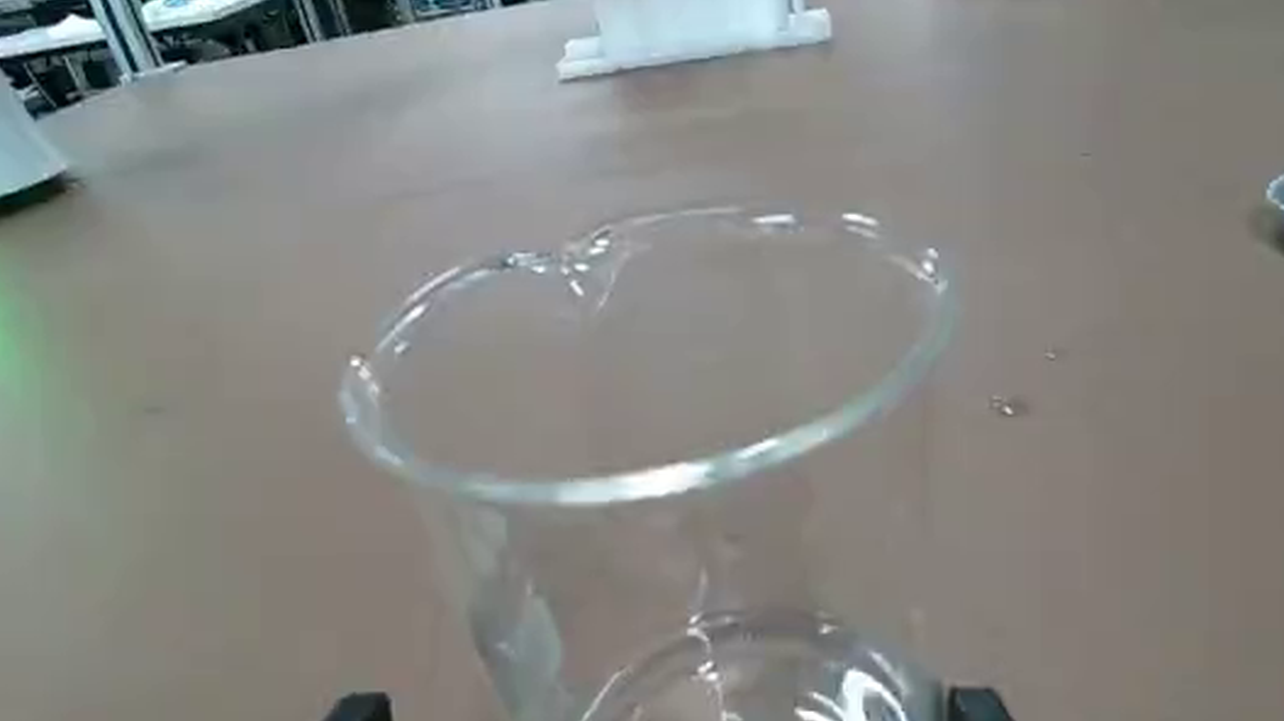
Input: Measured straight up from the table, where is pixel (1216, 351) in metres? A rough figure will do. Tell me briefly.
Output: It's 0.00 m up.
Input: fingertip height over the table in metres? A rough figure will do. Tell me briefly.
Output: I'd estimate 0.03 m.
